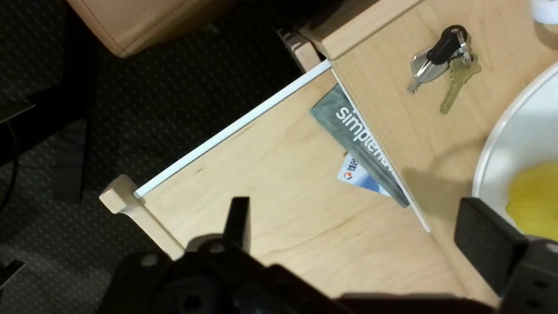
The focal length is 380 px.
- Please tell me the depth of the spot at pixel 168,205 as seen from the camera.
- Measured from the camera, the spot at pixel 168,205 is 395 millimeters away.
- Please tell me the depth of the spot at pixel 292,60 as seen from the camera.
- Measured from the camera, the spot at pixel 292,60 is 1023 millimeters away.
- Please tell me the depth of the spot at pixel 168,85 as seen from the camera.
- Measured from the camera, the spot at pixel 168,85 is 1041 millimeters away.
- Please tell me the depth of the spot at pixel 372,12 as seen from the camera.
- Measured from the camera, the spot at pixel 372,12 is 304 millimeters away.
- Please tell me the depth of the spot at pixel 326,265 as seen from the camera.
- Measured from the camera, the spot at pixel 326,265 is 433 millimeters away.
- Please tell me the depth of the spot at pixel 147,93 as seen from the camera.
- Measured from the camera, the spot at pixel 147,93 is 1044 millimeters away.
